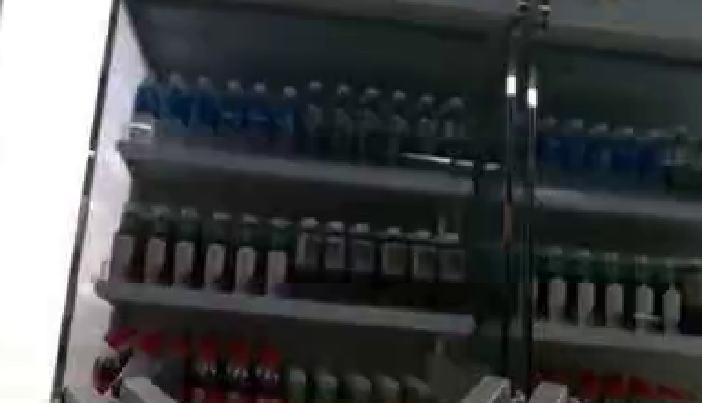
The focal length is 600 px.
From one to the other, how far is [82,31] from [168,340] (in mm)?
1254

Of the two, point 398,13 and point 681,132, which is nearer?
point 398,13

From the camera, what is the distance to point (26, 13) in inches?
80.53

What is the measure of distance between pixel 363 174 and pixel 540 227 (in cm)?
53.7

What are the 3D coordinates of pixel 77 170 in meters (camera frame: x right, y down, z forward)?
(-0.941, -0.108, 1.969)

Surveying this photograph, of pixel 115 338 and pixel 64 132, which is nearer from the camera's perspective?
pixel 115 338

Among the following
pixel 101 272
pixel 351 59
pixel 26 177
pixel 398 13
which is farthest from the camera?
pixel 26 177

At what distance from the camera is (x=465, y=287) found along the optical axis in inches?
59.81

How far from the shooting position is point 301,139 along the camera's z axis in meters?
1.543

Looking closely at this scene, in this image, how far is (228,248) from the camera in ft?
4.623

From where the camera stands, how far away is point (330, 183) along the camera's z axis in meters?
1.501

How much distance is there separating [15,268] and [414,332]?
4.283ft

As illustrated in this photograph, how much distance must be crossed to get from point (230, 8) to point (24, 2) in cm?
109.5

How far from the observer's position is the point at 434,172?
62.47 inches

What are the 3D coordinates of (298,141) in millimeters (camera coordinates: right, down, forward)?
(-139, -153, 1543)

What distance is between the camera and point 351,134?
1566mm

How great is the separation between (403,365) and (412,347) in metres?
0.059

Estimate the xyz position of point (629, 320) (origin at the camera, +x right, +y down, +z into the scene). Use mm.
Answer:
(685, 296, 1588)

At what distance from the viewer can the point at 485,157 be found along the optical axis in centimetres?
153.9

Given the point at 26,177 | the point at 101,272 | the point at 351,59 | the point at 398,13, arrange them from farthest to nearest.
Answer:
the point at 26,177, the point at 351,59, the point at 398,13, the point at 101,272

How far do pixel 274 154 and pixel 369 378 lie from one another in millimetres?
599

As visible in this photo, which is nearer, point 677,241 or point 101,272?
point 101,272

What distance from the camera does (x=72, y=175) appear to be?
77.23 inches
